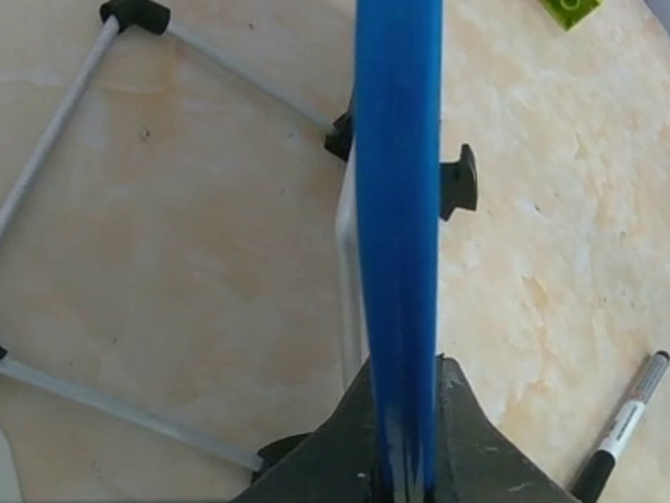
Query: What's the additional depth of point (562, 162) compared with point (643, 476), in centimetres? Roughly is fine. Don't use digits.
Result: Nine centimetres
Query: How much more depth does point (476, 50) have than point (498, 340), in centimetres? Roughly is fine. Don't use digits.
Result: Ten centimetres
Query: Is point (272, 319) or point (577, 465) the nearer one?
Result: Point (272, 319)
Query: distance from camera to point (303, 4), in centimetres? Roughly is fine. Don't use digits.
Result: Thirty-six centimetres
